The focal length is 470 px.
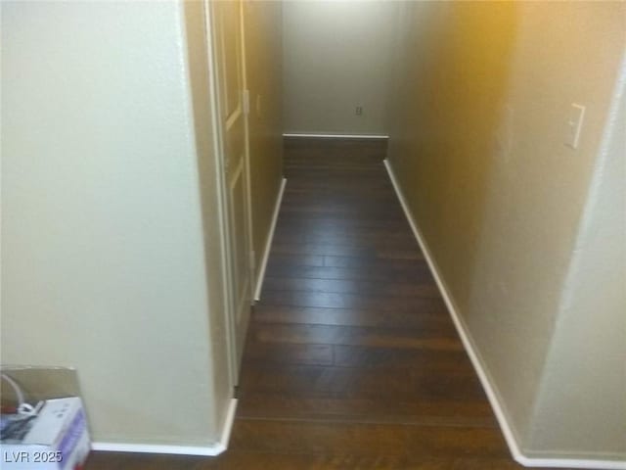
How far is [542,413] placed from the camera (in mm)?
1535

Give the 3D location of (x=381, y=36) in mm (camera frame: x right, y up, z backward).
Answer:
(828, 2379, -5668)

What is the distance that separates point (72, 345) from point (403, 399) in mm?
1222

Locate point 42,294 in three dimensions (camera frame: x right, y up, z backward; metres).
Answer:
(-0.80, -0.18, -1.40)

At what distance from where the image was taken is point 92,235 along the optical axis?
1312 mm

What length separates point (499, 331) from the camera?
185cm

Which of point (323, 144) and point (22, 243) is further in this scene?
point (323, 144)

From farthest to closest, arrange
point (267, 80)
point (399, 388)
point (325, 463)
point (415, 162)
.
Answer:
point (415, 162), point (267, 80), point (399, 388), point (325, 463)

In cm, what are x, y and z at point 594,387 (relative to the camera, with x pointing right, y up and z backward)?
(89, -48, -149)

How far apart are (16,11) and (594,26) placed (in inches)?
56.2

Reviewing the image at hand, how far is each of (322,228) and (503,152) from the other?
5.69 feet

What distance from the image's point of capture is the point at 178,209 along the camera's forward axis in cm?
127

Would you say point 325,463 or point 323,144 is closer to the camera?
point 325,463

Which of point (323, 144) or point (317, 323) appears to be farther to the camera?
point (323, 144)

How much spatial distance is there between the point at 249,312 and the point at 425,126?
1.80m

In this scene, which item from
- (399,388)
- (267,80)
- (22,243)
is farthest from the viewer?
(267,80)

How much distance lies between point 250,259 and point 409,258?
1.16 m

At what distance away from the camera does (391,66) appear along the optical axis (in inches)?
220

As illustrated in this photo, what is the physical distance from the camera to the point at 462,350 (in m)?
2.18

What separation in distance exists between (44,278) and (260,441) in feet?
2.96

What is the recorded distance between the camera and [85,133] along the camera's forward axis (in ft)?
3.93

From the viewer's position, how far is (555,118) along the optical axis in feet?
4.70

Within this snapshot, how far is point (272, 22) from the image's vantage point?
10.4ft
